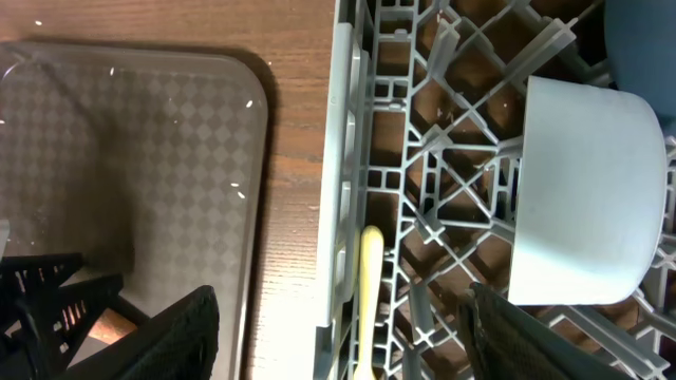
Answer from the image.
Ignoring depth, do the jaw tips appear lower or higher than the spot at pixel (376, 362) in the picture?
higher

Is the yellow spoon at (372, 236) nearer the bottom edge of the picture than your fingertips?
no

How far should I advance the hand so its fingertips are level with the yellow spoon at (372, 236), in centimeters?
approximately 13.5 centimeters

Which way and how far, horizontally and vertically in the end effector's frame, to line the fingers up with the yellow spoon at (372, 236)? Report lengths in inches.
1.0 inches to the right and 2.4 inches down

